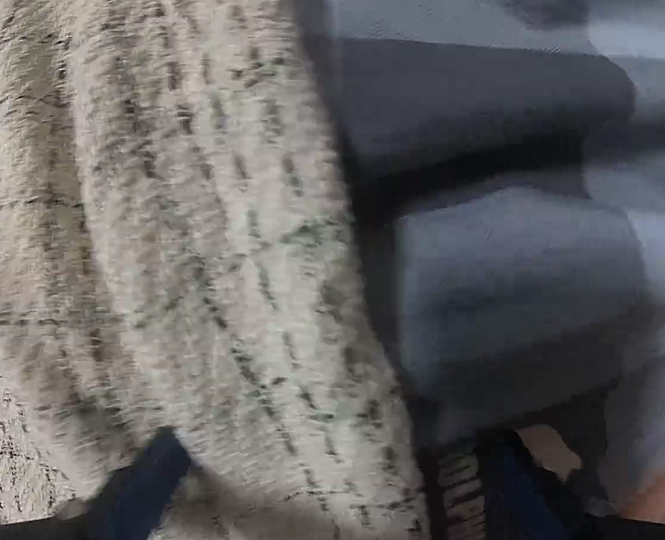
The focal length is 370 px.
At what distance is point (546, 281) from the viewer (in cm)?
9.1

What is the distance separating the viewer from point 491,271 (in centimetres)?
9.2

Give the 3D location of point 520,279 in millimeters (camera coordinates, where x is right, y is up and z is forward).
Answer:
(52, -1, 91)

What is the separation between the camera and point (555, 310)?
0.091m

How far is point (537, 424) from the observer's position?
9.9 cm

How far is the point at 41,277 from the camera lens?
90 millimetres

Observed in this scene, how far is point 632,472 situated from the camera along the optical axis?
99 millimetres

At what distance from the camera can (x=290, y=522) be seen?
9.5 cm

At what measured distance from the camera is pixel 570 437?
3.95 inches

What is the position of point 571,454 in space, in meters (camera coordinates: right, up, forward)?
(0.090, -0.064, 0.101)

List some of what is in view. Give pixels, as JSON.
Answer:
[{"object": "cream garment", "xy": [126, 222]}, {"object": "plaid cloth", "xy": [571, 192]}]
